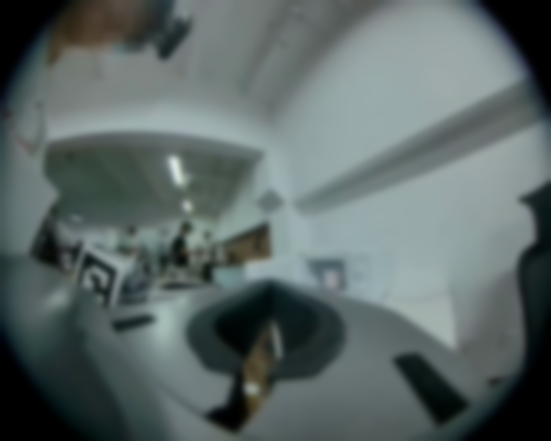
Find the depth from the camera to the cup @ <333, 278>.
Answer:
630 millimetres
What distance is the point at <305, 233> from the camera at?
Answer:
1255 millimetres
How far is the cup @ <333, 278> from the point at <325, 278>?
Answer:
49 millimetres
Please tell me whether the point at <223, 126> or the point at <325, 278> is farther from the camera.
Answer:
the point at <223, 126>
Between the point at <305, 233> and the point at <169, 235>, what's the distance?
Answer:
6512 millimetres
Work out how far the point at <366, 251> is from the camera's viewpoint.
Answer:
461 millimetres
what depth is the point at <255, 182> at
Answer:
1582 millimetres
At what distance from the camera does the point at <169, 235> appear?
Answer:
5059 millimetres
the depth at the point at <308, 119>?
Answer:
1020 millimetres
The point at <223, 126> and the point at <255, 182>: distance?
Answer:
753 millimetres
